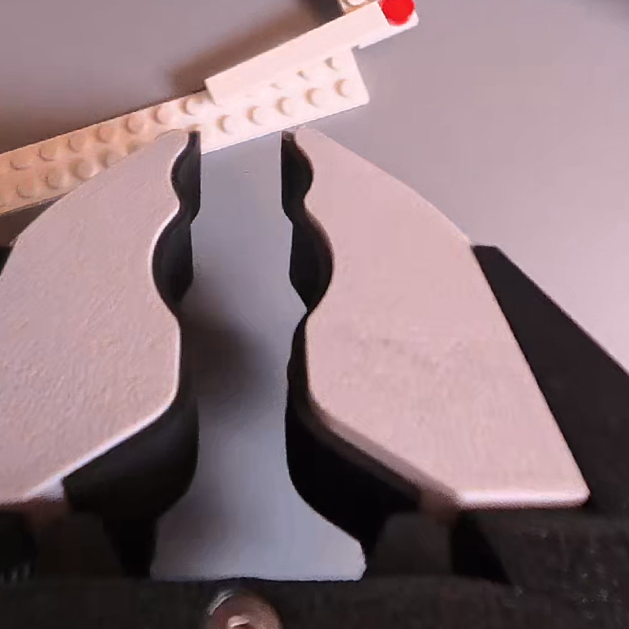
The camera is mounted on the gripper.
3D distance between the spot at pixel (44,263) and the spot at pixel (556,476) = 6.7 cm
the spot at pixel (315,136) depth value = 11.8 cm
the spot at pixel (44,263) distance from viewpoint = 8.8 cm
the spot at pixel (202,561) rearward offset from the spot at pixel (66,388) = 9.1 cm
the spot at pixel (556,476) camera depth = 7.3 cm
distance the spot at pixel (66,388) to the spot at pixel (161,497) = 1.7 cm
